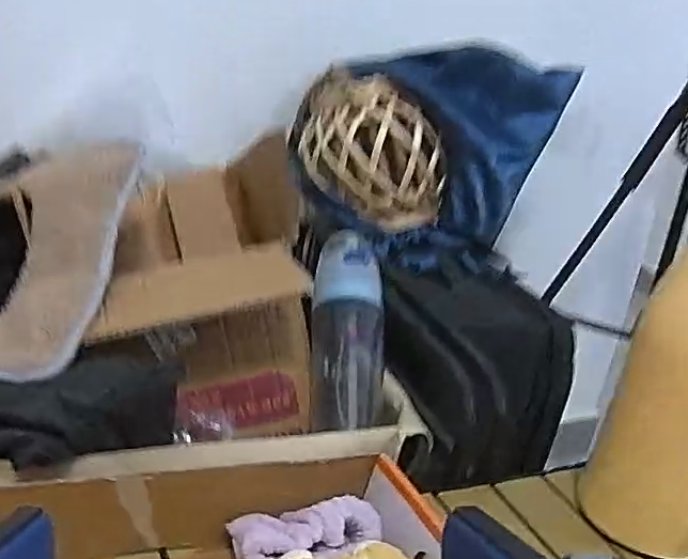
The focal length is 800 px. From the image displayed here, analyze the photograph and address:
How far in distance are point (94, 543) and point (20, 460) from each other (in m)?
0.08

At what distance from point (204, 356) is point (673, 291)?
1.348 ft

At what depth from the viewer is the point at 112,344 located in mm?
599

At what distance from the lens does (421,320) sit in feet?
2.57

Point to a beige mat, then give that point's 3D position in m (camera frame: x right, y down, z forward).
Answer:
(67, 274), at (-0.234, -0.006, 0.652)

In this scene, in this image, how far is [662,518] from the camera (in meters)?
0.59

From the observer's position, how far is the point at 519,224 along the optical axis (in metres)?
1.34

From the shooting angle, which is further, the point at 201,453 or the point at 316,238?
the point at 316,238

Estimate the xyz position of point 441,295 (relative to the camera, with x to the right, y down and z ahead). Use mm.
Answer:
(115, 18, 937)

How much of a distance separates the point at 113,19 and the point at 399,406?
0.59m

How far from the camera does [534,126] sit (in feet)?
3.35

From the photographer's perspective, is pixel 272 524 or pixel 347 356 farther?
pixel 347 356

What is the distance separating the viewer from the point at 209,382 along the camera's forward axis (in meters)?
0.71

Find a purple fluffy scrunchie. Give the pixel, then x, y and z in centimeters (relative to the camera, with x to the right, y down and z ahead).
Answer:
[303, 533], at (-2.4, 16.1, 48.8)

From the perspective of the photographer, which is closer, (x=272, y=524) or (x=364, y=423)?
(x=272, y=524)

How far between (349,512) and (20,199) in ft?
1.47

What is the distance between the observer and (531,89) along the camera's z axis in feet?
3.31

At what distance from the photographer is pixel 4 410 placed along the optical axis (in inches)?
20.94

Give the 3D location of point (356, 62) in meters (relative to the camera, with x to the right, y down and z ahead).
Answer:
(0.020, -0.283, 1.016)

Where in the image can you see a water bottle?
[346, 328]
